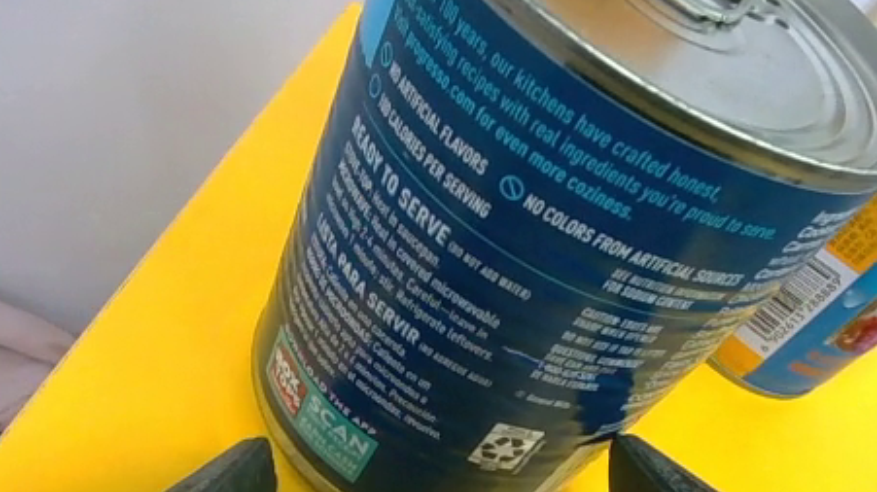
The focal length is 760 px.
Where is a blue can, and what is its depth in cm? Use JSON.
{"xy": [607, 113], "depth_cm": 8.3}
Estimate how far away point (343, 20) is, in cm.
27.2
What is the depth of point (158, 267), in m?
0.181
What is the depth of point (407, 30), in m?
0.093
